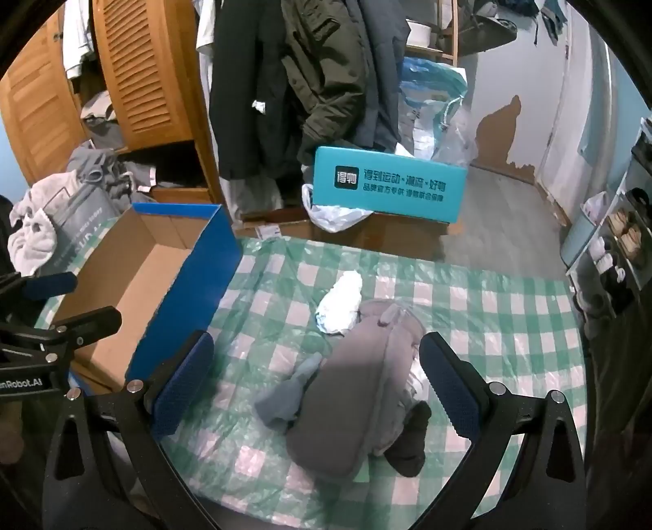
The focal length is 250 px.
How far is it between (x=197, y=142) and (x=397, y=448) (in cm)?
91.3

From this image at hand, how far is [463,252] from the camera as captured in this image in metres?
0.880

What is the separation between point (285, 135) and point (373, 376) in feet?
1.862

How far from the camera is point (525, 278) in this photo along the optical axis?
0.328 metres

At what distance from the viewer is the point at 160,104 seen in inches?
23.13

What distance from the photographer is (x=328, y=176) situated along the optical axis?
533 mm

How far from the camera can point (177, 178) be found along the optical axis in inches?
39.01

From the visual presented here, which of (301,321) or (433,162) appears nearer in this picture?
(301,321)

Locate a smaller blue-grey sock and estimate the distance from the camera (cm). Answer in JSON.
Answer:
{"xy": [285, 398], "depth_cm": 24.8}

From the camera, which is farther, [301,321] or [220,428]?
[301,321]

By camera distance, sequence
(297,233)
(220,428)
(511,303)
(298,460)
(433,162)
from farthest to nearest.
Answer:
(297,233), (433,162), (511,303), (220,428), (298,460)

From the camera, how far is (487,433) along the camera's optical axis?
0.143 feet

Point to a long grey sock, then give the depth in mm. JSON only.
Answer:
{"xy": [359, 391], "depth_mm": 225}

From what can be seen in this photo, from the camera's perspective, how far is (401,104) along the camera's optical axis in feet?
1.474

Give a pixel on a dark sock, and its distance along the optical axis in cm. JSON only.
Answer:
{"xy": [412, 440], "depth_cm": 19.6}

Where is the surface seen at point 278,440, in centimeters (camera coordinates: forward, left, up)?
(23.4, 4.3, -20.2)

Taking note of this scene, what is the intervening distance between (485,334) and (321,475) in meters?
0.296

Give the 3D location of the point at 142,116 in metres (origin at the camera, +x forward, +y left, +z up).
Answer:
(0.630, 0.622, 0.529)

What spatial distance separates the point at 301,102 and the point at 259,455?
0.699 meters

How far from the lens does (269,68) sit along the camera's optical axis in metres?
0.459
